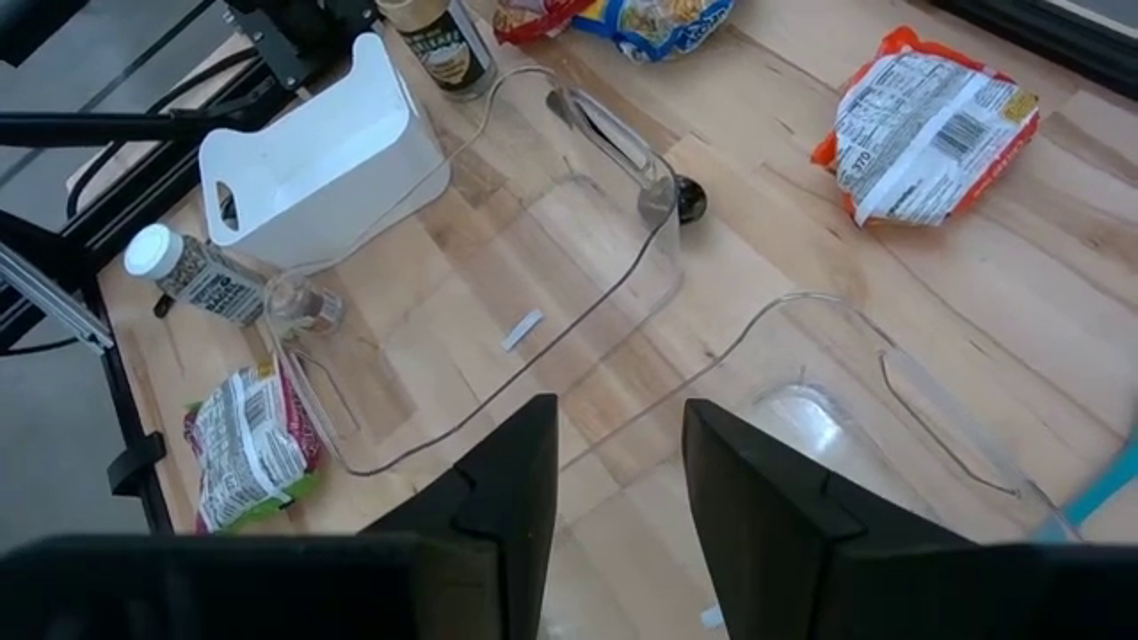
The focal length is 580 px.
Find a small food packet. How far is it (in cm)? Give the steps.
Pixel: (937, 118)
Endpoints: (850, 214), (979, 62)
Size in pixels = √((979 − 850)² + (214 − 62)²) = 199 px
Actual size ≈ 12.8 cm
Depth = focal length × actual size ÷ size in pixels = 580 × 12.8 ÷ 199 = 37.3 cm
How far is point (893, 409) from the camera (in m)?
0.34
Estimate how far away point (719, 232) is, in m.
0.42
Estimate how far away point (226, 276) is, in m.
0.48
